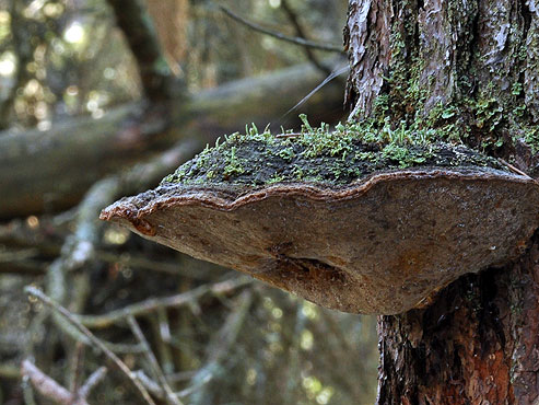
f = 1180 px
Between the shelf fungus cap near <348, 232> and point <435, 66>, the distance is 3.8 inches.
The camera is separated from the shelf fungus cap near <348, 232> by 14.9 inches.
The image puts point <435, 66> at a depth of 17.3 inches.
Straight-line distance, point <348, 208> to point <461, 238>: 1.9 inches.
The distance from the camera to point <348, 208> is 14.4 inches.
